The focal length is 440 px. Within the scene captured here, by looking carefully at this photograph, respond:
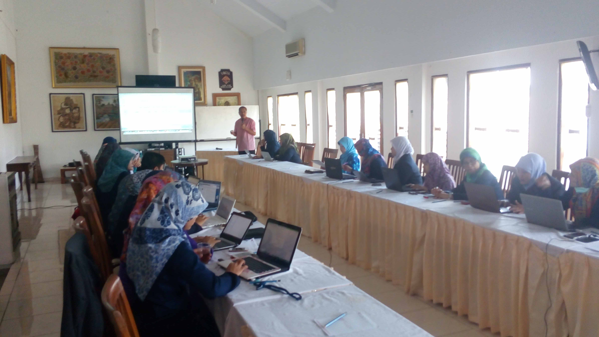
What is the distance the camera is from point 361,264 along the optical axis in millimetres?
3775

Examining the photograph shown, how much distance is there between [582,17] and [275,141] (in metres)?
4.41

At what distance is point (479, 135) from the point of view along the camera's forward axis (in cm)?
519

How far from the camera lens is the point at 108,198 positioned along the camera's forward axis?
3.70m

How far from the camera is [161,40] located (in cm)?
971

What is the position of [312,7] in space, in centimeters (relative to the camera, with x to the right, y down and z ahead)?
(23, -286, 779)

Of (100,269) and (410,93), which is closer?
(100,269)

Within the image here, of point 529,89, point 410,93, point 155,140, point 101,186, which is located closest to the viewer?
point 101,186

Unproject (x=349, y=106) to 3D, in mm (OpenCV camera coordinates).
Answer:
(867, -1086, 7652)

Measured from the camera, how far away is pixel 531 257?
2.27 metres

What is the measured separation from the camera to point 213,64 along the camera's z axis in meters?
10.4

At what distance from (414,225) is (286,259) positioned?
55.7 inches

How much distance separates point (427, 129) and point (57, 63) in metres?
7.89

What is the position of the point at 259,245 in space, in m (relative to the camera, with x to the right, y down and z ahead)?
(-0.20, 0.38, 2.16)

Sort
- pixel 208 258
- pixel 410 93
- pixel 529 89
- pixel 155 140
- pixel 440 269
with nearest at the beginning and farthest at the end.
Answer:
pixel 208 258
pixel 440 269
pixel 529 89
pixel 410 93
pixel 155 140

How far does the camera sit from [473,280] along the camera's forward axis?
2664mm

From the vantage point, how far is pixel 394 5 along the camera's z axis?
19.0ft

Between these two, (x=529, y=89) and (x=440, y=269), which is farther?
(x=529, y=89)

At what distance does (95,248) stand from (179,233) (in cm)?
63

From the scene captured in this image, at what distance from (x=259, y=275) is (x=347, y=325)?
21.5 inches

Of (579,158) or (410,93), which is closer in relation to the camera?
(579,158)

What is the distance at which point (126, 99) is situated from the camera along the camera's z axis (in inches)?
349

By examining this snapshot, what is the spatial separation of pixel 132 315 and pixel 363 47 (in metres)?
5.59
